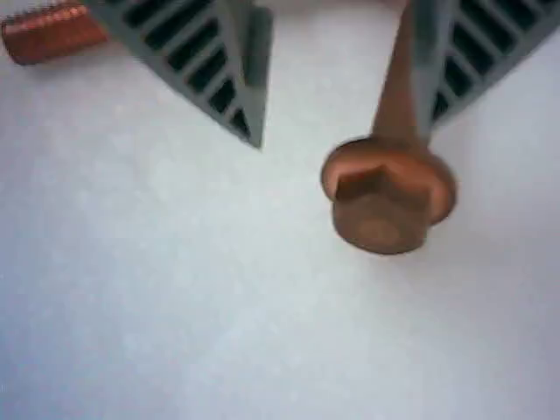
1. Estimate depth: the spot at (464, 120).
144 mm
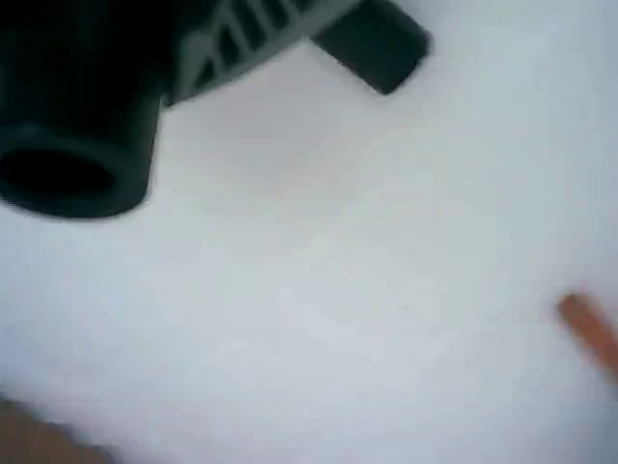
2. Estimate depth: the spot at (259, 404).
216 mm
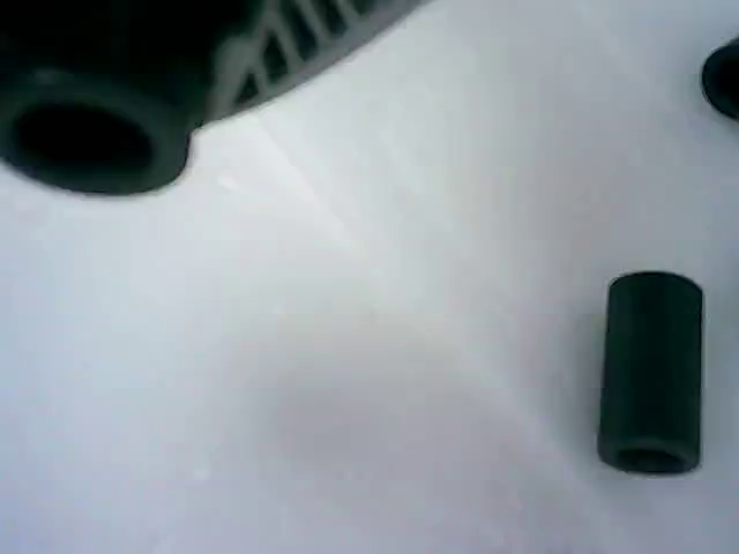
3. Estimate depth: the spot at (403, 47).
185 mm
